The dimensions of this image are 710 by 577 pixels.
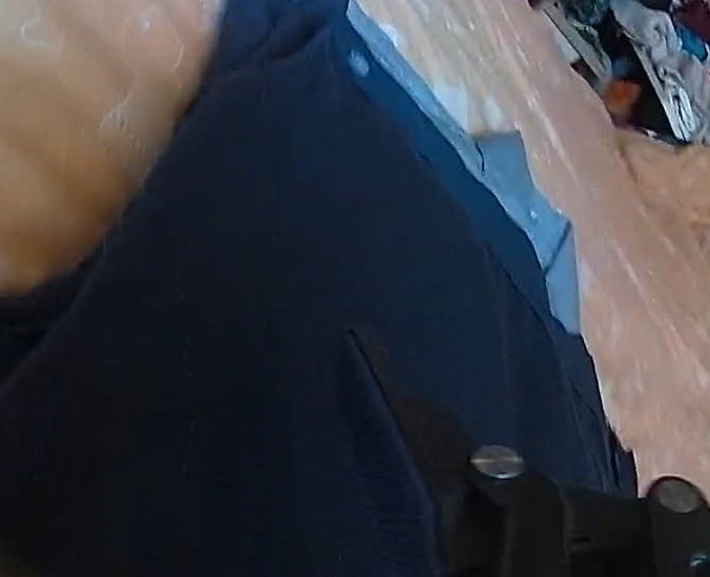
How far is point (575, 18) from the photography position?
1.533 meters

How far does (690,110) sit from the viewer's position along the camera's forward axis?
1435mm

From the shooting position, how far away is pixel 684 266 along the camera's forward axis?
3.721 ft

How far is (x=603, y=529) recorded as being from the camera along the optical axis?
3.34 inches

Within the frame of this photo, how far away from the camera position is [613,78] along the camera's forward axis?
5.171 ft

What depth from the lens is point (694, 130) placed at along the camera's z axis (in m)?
1.428

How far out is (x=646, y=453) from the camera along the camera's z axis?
619 mm
